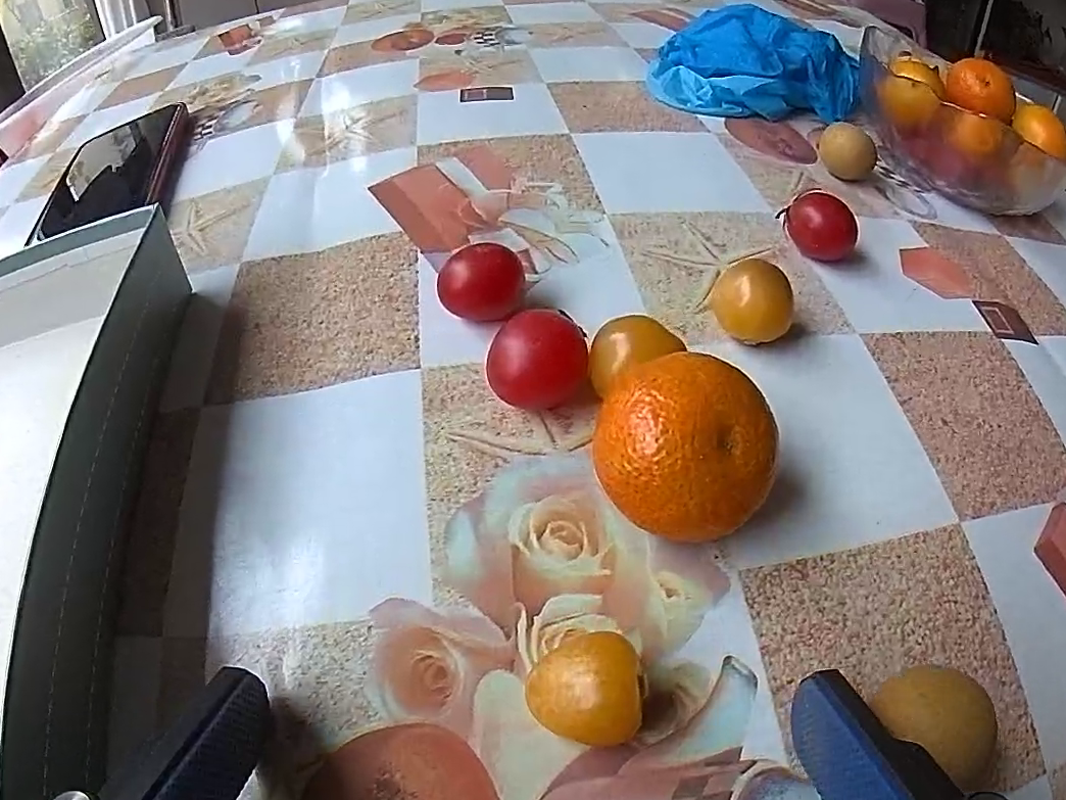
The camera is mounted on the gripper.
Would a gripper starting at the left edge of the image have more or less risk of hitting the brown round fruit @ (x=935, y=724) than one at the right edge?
Less
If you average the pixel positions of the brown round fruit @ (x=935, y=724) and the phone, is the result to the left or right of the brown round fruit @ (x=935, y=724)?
Left
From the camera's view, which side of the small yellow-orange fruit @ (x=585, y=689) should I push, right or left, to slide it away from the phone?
Left
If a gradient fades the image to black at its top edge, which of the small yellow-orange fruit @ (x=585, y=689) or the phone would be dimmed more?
The phone
